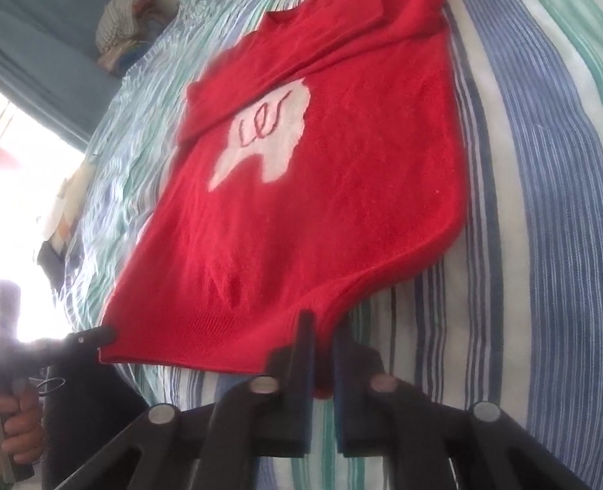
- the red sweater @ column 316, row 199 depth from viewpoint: 20.9 centimetres
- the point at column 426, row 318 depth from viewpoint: 14.7 centimetres
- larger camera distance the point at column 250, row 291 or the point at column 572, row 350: the point at column 250, row 291
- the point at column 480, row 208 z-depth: 14.5 centimetres
